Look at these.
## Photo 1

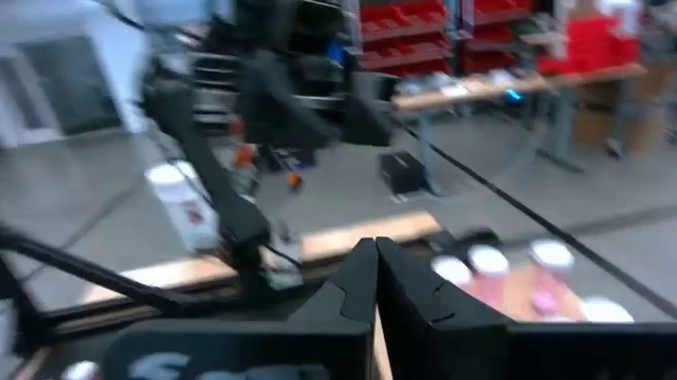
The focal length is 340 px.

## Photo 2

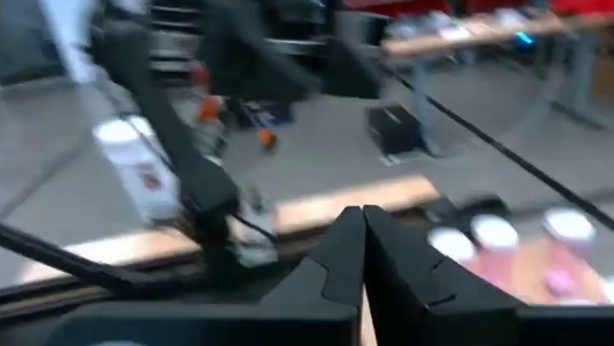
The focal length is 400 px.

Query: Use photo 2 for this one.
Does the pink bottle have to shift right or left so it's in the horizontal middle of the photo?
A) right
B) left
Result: B)
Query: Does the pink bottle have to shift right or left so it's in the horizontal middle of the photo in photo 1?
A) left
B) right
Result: A)
